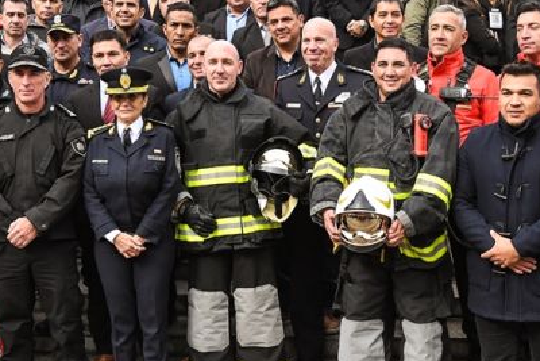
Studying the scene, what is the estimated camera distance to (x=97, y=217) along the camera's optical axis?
503cm

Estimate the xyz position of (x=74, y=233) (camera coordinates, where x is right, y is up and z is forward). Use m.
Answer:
(-1.24, -0.33, 5.25)

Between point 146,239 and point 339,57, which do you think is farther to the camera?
point 339,57

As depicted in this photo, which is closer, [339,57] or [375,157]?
[375,157]

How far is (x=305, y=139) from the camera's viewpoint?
5.32 m

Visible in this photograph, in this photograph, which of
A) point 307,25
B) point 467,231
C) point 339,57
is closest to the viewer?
point 467,231

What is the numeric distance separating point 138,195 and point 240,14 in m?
2.61

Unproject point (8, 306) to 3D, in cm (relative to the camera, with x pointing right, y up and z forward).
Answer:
(-163, -78, 517)

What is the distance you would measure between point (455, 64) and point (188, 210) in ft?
6.43

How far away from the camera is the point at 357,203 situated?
4.57 meters

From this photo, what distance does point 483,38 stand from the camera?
6425 mm

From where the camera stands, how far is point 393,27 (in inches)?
228

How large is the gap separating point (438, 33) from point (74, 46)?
8.28ft

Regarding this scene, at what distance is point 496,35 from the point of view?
6.73 m

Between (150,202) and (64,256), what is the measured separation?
2.17ft

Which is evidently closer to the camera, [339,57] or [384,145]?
[384,145]

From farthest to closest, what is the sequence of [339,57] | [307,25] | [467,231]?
1. [339,57]
2. [307,25]
3. [467,231]

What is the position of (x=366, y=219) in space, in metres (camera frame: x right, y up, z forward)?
(0.53, -0.22, 4.59)

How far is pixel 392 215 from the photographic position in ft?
15.0

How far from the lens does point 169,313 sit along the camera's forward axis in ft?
17.4

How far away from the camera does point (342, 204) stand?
15.2ft

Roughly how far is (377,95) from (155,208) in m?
1.50

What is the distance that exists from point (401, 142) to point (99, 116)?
2.07 meters
